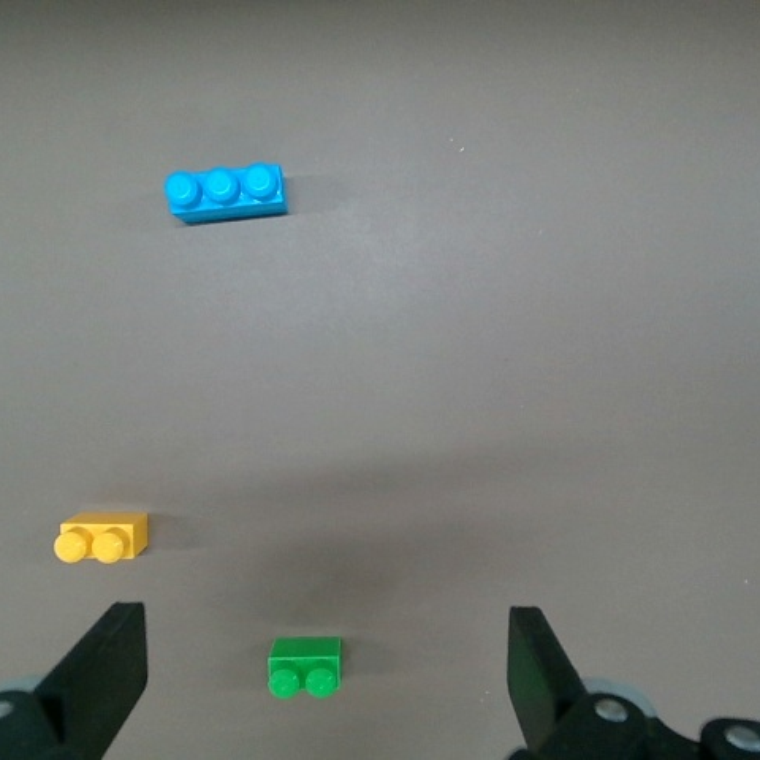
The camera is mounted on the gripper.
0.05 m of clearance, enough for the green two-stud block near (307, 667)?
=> No.
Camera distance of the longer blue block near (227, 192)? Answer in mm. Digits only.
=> 492
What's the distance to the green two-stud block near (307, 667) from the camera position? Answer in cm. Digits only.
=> 53.1
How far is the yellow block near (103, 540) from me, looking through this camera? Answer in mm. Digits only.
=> 510
